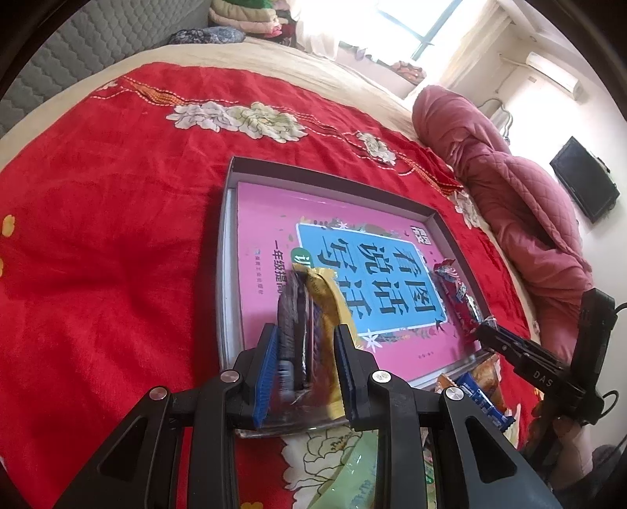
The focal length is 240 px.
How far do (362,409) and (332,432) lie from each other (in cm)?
8.2

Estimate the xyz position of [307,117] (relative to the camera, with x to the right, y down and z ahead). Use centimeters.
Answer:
(-0.2, -27.2, 37.5)

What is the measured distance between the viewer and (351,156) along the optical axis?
13.47 inches

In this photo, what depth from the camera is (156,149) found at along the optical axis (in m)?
0.198

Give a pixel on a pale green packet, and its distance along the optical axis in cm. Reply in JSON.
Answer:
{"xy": [352, 470], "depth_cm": 11.8}

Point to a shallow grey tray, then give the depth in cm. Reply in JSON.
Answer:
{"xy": [333, 180], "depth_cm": 25.6}

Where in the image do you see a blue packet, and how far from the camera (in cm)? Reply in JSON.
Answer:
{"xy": [480, 396], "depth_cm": 13.6}

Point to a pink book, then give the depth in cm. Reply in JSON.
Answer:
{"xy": [266, 219], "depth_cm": 21.5}

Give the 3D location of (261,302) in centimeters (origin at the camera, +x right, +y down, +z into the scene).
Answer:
(-3.3, 2.4, 16.7)

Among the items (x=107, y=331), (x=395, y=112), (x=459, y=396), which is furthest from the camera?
(x=395, y=112)

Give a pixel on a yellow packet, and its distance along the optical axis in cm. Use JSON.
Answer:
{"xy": [327, 289], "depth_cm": 15.8}

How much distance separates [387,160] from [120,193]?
0.429 metres

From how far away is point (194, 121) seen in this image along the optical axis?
25.1cm

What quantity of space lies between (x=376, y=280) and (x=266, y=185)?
0.146 meters

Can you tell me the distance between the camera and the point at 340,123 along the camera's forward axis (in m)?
0.420

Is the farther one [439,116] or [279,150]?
[439,116]

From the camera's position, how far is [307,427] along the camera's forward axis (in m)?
0.109

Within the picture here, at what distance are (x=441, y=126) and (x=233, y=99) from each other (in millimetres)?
628

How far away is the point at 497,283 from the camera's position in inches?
14.41

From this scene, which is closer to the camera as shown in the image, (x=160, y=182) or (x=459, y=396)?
(x=459, y=396)

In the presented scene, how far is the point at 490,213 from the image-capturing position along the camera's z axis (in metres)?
0.580

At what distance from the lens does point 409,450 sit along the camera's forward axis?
45mm
